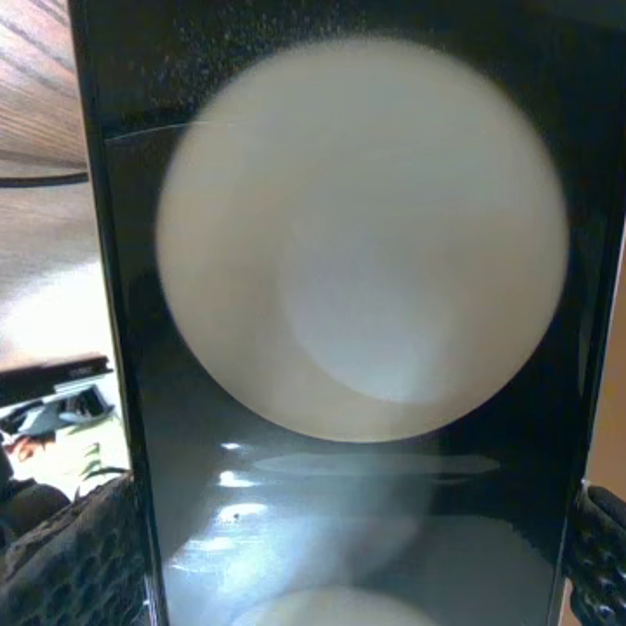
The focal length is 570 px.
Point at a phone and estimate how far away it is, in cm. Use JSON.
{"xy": [364, 155], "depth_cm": 7.3}
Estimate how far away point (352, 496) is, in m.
0.087
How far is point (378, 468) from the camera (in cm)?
8.6
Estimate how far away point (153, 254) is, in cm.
7.6
